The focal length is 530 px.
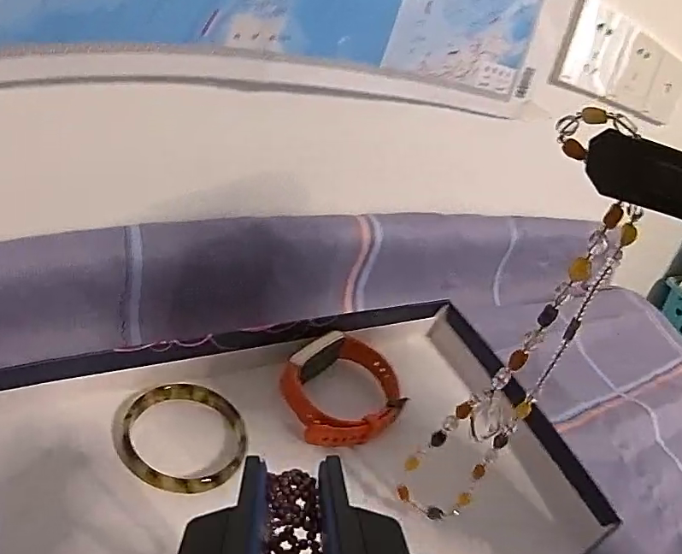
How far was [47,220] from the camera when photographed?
0.882 feet

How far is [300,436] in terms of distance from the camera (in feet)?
0.860

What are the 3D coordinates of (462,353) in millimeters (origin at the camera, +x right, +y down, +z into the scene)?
(81, 49, 341)

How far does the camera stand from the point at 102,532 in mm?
187

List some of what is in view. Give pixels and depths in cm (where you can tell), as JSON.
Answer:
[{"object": "dark-rimmed white tray", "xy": [577, 480], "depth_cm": 26.5}, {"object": "tortoiseshell bangle", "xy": [180, 439]}, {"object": "dark purple beaded bracelet", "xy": [291, 545]}, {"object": "orange watch", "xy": [343, 400], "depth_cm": 29.2}]

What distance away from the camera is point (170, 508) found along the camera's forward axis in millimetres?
208

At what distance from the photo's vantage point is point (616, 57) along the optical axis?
0.424 m

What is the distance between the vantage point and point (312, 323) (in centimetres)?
29.7

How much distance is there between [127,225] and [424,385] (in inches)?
8.20

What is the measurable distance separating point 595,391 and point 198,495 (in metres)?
0.310

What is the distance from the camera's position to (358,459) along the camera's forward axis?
261 millimetres

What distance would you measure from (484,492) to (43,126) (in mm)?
312

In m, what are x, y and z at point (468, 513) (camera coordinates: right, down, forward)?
(0.071, 0.124, 0.255)

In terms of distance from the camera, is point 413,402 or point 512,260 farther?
point 512,260

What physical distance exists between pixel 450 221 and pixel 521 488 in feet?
0.755

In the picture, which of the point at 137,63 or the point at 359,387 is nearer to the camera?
the point at 137,63

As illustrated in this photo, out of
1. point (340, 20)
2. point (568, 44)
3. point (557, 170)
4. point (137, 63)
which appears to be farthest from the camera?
point (557, 170)

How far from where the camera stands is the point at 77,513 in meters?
0.189
